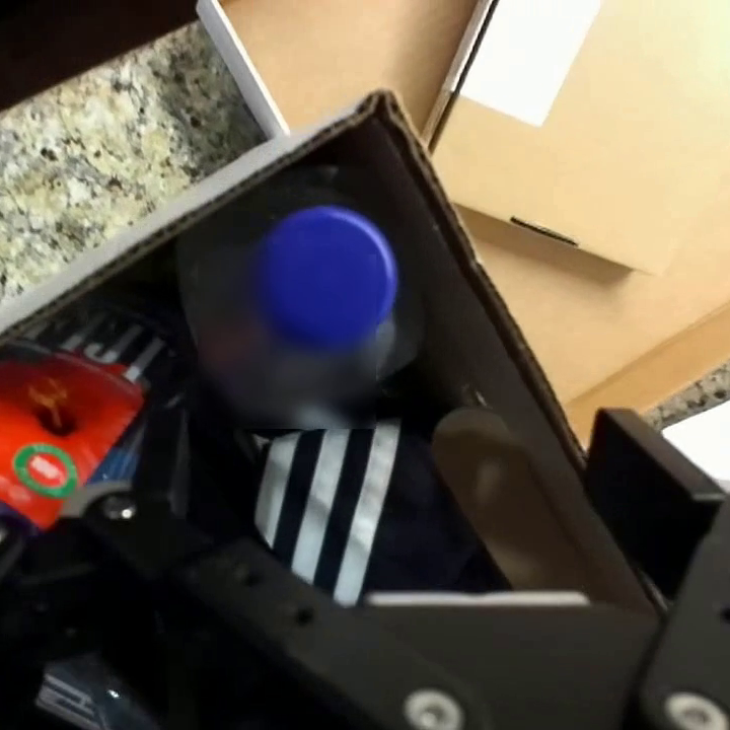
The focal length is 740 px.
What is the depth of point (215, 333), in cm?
20.1
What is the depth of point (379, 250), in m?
0.15
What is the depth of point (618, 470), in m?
0.15
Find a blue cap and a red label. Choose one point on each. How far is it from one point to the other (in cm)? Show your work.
Blue cap: at (329, 275), depth ≈ 15.3 cm
Red label: at (32, 425), depth ≈ 18.9 cm
Difference across the image ≈ 7.9 cm
Depth difference = 18.9 - 15.3 = 3.6 cm
Total distance = sqrt(difference across the image^2 + depth difference^2) = sqrt(7.9^2 + 3.6^2) = 8.7 cm
